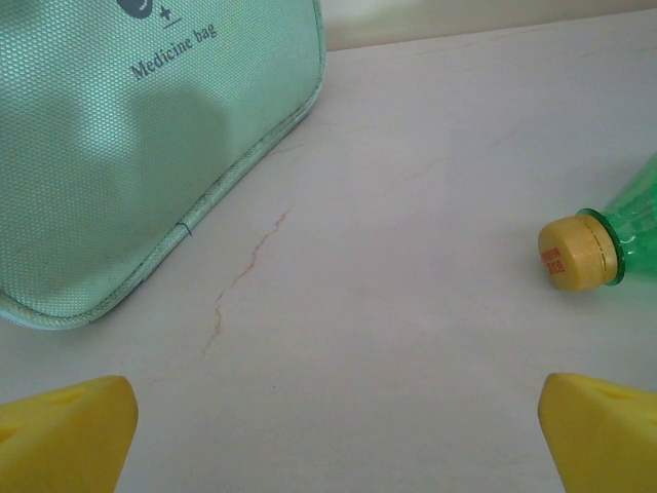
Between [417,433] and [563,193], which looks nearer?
[417,433]

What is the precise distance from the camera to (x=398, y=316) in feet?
0.58

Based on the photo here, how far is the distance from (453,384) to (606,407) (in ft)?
0.28

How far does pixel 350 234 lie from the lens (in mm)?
217

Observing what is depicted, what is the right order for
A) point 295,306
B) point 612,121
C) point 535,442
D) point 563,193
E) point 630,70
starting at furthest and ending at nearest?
point 630,70, point 612,121, point 563,193, point 295,306, point 535,442

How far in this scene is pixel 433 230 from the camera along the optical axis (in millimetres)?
209

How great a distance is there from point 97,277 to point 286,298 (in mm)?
88

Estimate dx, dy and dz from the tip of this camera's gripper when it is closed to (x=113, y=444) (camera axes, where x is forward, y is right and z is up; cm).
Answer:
(-0.7, -4.8, -0.8)

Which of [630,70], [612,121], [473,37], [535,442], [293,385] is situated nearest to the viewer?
[535,442]

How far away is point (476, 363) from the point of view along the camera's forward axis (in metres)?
0.16

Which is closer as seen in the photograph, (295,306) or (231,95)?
(295,306)

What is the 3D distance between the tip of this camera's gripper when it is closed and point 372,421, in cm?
6.6

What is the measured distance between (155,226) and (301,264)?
7.7 centimetres

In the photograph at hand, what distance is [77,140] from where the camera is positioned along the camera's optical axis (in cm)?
15.9

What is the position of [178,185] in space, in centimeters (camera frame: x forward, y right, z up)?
(20.9, -7.9, 3.1)

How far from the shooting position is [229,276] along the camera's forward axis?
0.688 ft

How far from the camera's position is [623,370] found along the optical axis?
0.15m

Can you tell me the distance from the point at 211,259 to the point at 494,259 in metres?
0.14

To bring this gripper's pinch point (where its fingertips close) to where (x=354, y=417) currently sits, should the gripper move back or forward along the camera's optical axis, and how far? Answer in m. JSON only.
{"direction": "forward", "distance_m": 0.058}

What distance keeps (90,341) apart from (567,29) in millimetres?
422

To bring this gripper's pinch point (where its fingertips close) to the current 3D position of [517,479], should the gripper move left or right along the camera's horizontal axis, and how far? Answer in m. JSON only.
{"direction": "right", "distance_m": 0.060}

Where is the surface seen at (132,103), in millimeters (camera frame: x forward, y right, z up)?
(174, -85, 62)

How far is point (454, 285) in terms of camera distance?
7.26 inches

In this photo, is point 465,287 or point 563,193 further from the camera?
point 563,193

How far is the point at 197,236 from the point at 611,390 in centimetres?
20.6

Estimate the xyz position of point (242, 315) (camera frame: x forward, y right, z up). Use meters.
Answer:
(0.192, -0.041, -0.033)

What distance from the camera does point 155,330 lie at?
195 millimetres
